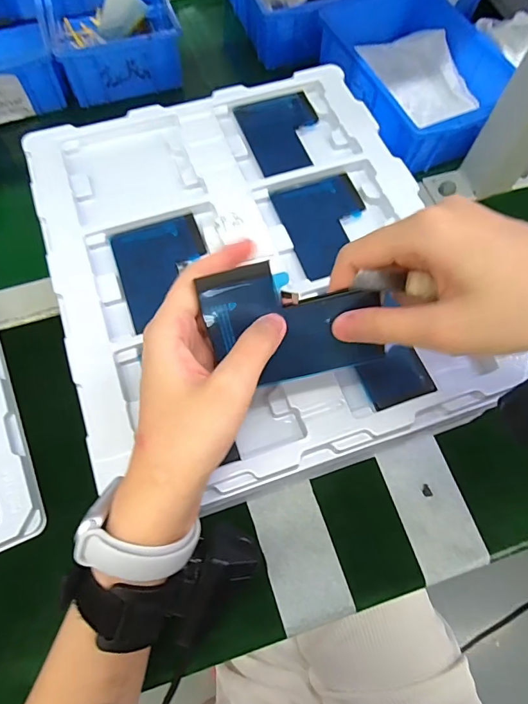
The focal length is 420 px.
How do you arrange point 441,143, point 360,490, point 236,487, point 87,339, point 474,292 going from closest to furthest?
point 474,292, point 236,487, point 87,339, point 360,490, point 441,143

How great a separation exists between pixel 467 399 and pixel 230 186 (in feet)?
0.761

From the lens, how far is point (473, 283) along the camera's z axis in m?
0.178

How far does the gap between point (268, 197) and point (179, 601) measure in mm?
291

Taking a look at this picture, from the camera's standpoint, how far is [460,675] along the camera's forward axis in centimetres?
43.7

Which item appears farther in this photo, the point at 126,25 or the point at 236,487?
the point at 126,25

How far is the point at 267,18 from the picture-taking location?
0.494 meters

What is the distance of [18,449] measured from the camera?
1.039 ft

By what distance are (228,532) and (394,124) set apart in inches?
15.66

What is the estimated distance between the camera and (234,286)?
219 mm

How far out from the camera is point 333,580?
296mm

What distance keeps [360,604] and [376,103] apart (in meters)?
0.454

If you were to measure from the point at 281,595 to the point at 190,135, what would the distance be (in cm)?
37.0

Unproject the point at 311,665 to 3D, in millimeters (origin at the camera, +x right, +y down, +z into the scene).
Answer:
(49, 330, 425)

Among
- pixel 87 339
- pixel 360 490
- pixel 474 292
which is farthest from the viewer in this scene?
pixel 360 490

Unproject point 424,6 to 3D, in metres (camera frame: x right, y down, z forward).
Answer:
(0.175, -0.381, 0.505)

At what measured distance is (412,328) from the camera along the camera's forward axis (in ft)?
0.633

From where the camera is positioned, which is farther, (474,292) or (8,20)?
(8,20)

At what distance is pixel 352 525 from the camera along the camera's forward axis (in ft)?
1.028

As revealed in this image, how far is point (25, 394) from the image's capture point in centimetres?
35.6

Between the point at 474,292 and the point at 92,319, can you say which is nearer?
the point at 474,292

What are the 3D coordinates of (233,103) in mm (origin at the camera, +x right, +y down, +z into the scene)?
(-29, -216, 383)

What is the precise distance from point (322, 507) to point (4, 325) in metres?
0.316
